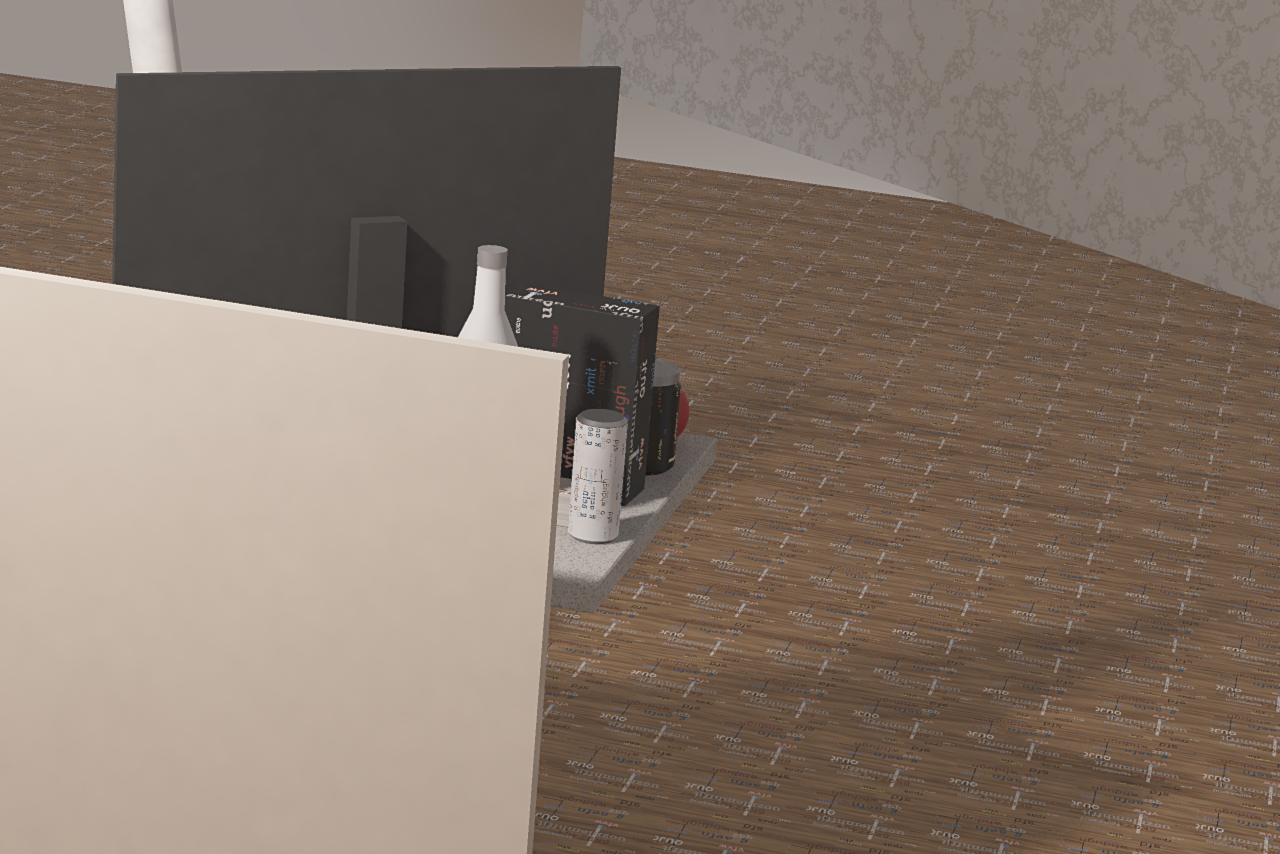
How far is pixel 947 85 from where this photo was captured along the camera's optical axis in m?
7.265

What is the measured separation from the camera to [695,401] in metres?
5.372

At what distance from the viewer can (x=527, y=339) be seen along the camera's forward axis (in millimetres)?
2828

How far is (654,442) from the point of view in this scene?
9.613ft

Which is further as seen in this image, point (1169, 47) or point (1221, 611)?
point (1169, 47)

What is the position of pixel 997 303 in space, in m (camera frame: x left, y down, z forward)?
(-0.863, -0.298, 6.312)

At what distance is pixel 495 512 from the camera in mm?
2372

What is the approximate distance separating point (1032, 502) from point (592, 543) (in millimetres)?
2350

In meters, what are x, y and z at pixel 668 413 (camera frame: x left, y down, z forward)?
(-0.032, -0.015, 2.927)

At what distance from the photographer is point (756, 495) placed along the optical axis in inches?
190.99

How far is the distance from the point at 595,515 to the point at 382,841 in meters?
0.421

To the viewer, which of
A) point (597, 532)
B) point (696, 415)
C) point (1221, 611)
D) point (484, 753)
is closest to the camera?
point (484, 753)

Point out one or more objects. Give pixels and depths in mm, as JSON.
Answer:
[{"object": "can", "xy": [597, 476], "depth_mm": 2699}]

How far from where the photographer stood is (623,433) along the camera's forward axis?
2.698 m

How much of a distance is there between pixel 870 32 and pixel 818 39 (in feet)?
0.728

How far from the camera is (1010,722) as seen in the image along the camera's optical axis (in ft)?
12.999

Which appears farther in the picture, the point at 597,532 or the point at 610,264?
the point at 610,264

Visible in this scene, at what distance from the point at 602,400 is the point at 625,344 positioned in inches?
2.75
